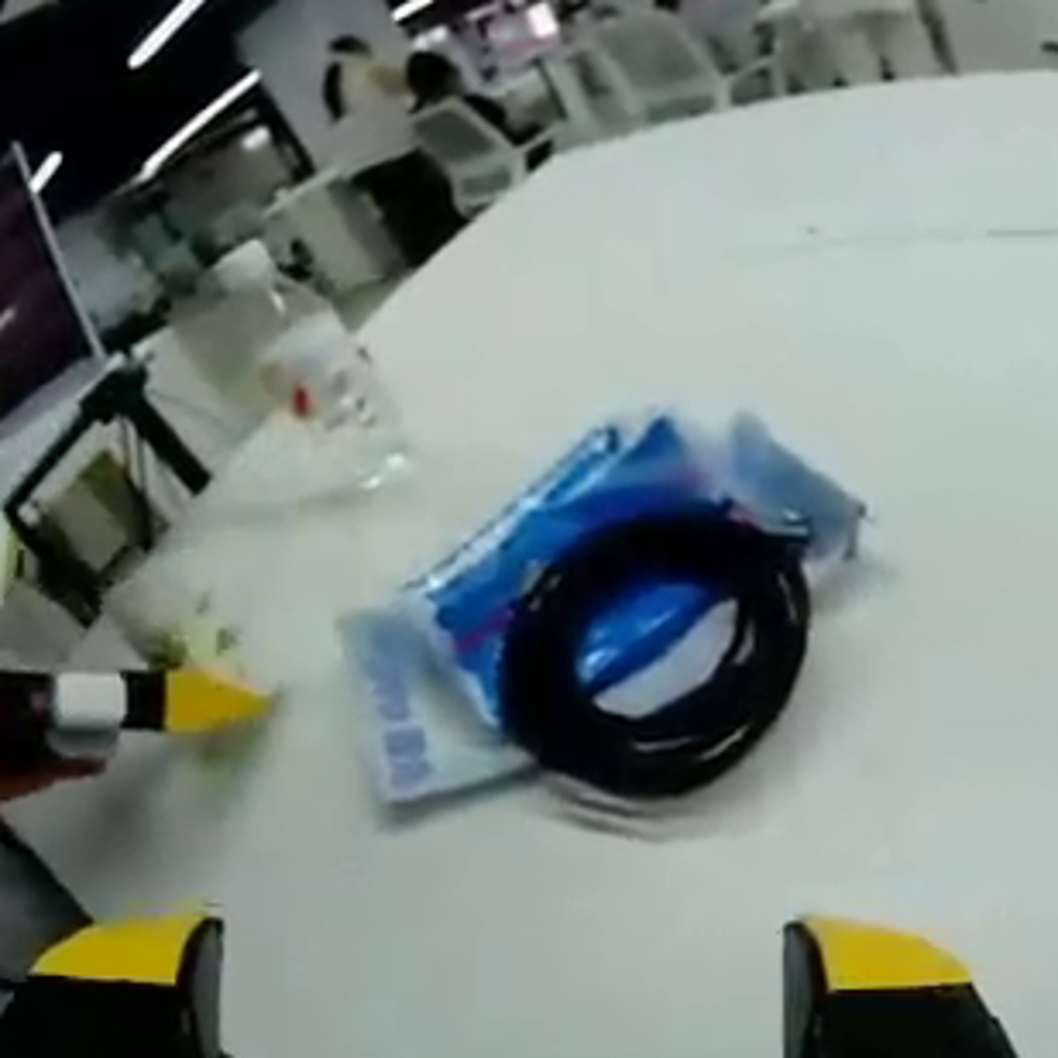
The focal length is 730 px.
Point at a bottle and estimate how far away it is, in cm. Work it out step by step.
Pixel: (317, 369)
Opposite edges: (267, 394), (353, 337)
Apparent size = sqrt((353 - 267)**2 + (394 - 337)**2) = 103 px
True size ~ 6.4 cm
Distance from the camera = focal length * true size / apparent size = 730 * 6.4 / 103 = 45.4 cm
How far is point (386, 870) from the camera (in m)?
0.255
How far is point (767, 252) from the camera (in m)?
0.472
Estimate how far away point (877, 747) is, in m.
0.199
